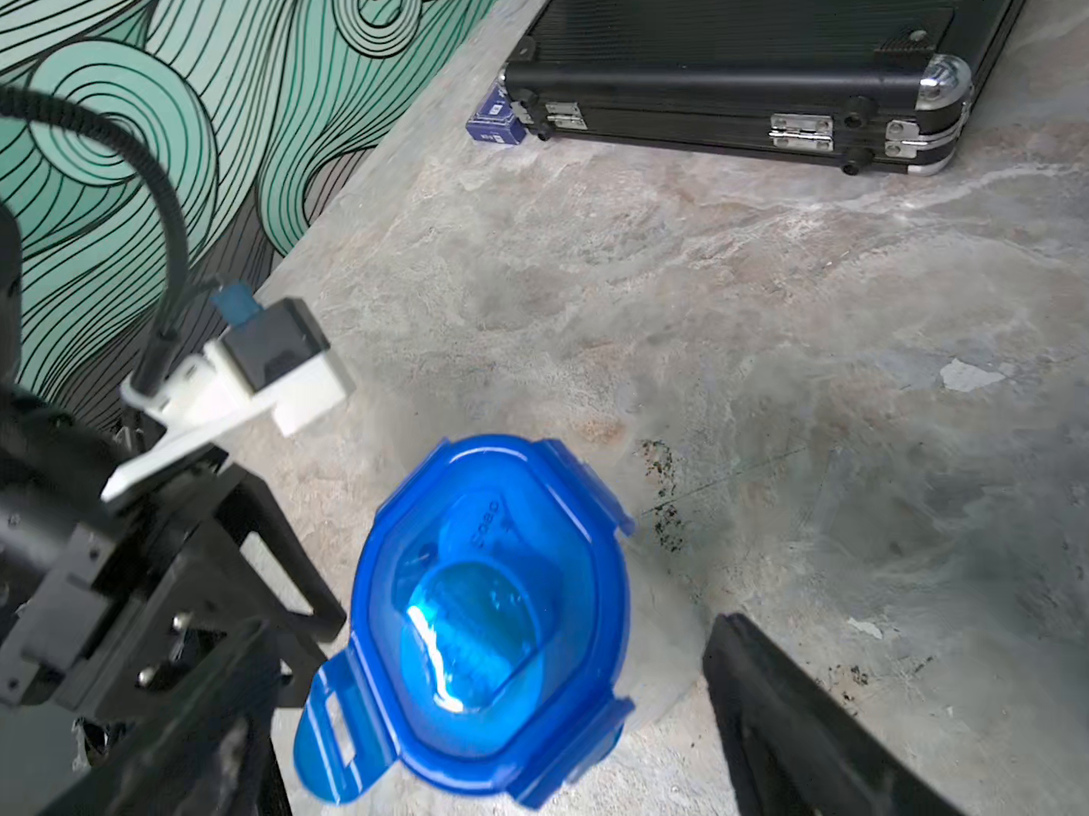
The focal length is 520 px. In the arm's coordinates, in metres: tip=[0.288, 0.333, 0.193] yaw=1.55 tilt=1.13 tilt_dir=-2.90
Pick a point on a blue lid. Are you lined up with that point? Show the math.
Blue lid: pixel (476, 669)
Going straight down, the gripper lands at: (582, 668)
Error right in the image ≈ -0.028 m
Error up in the image ≈ 0.000 m
Image right, in the arm's axes = (cos(yaw), sin(yaw)) = (cos(1.55), sin(1.55)) = (0.021, 1.000)
Image up, in the arm's axes = (-sin(yaw), cos(yaw)) = (-1.000, 0.021)
Move = error right · image right + error up · image up = -0.028 · (0.021, 1.000) + 0.000 · (-1.000, 0.021) = (-0.001, -0.028) m
Goal = tip + move = (0.288, 0.333) + (-0.001, -0.028) = (0.287, 0.305) m
Distance to move = √((-0.001)² + (-0.028)²) = 0.028 m
Lined up (within 0.02 m)? 0.028 ≥ 0.02, so no
